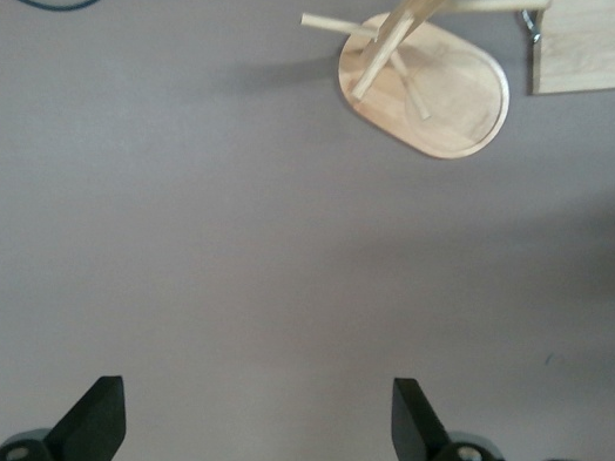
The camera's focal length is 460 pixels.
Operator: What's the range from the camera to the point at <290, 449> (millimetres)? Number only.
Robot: 662
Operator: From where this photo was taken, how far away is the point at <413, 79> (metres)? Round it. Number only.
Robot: 0.57
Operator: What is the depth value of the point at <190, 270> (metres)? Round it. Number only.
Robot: 0.61
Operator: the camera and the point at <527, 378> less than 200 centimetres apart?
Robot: Yes.
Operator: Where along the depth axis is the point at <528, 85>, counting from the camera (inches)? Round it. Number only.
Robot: 23
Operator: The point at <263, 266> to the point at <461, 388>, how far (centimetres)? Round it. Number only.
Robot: 33
